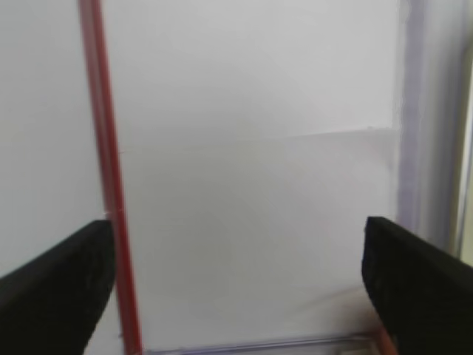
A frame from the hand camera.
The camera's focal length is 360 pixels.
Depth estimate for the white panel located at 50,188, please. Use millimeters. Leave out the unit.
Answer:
205
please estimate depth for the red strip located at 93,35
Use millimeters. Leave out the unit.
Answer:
186
